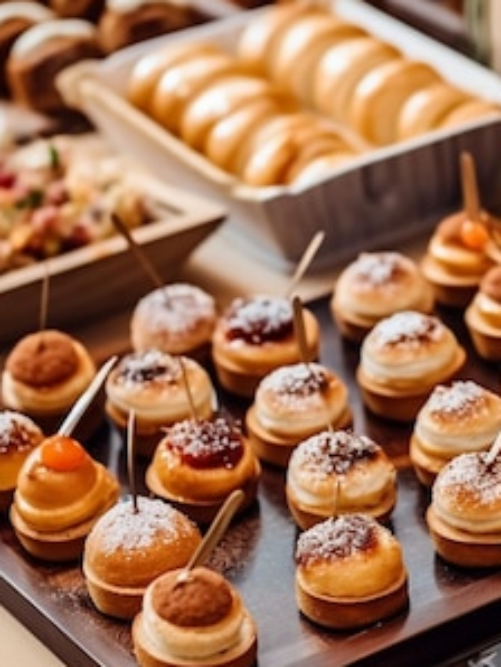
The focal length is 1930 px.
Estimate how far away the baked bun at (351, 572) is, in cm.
221.7
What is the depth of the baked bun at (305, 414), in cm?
254.7
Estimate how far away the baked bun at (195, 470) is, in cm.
242.4
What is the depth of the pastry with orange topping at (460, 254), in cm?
287.7
